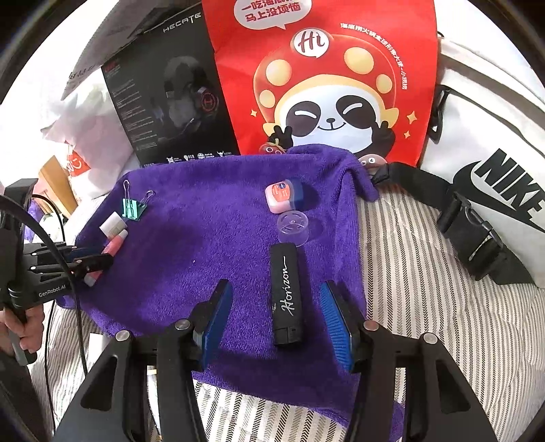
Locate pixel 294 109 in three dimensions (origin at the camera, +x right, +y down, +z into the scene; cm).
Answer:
(1.8, -12.5, 18.8)

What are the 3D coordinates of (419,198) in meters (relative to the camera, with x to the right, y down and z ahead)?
(0.158, -0.036, 0.192)

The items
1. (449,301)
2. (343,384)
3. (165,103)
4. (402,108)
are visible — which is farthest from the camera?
(165,103)

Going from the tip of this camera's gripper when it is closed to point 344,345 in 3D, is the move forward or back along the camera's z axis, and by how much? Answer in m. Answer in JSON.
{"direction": "back", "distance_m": 0.058}

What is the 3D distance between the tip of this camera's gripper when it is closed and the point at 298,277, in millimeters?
21

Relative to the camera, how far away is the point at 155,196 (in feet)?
0.845

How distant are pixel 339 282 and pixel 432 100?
8.08 inches

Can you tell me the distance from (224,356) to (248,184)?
17.5cm

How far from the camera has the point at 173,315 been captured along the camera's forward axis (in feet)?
0.481

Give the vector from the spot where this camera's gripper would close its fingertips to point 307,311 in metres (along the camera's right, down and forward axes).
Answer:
(0.020, 0.020, 0.008)

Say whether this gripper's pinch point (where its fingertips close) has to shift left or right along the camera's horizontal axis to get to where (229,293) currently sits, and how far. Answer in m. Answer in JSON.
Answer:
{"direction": "left", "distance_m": 0.027}

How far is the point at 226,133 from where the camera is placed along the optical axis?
247mm

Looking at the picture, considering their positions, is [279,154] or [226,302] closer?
[226,302]

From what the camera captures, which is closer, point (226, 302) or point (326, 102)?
point (226, 302)

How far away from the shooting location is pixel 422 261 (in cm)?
15.1

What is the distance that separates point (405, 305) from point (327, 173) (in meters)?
0.141

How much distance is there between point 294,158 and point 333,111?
0.065 meters

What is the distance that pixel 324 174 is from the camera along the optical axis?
0.657 ft

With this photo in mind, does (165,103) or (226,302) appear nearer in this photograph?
(226,302)

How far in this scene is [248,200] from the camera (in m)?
0.220

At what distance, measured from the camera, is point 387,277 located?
0.149 m

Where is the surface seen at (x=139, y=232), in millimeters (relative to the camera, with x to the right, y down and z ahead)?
(-169, 2, 217)

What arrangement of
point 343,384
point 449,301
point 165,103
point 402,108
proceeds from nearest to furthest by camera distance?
point 343,384, point 449,301, point 402,108, point 165,103

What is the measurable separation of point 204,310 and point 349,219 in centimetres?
11.5

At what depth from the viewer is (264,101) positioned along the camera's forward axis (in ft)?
0.621

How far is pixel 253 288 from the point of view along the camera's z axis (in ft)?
0.509

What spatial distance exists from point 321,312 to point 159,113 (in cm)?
31.6
